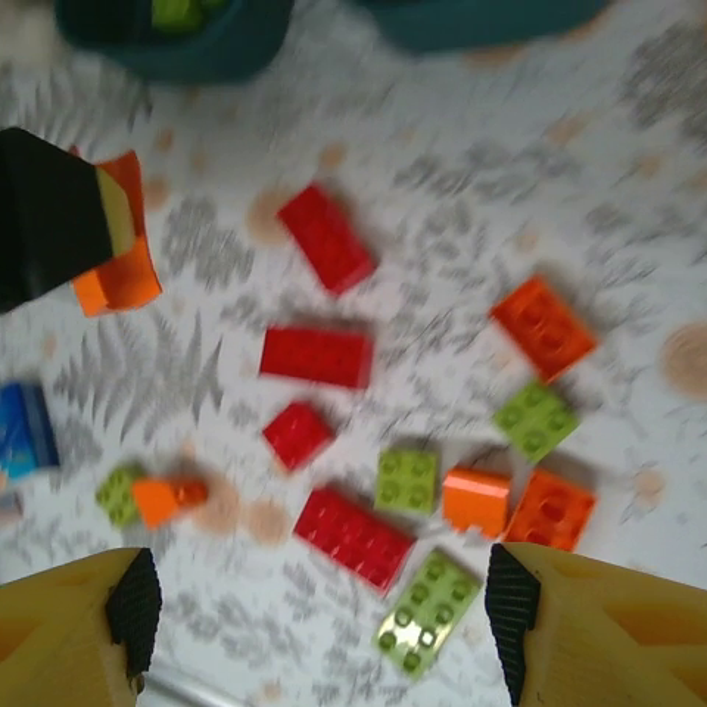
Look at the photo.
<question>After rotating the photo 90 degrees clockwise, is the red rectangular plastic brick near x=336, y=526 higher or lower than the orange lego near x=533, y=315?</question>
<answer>higher</answer>
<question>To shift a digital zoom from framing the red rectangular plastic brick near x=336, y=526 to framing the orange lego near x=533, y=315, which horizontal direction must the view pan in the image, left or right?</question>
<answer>right</answer>
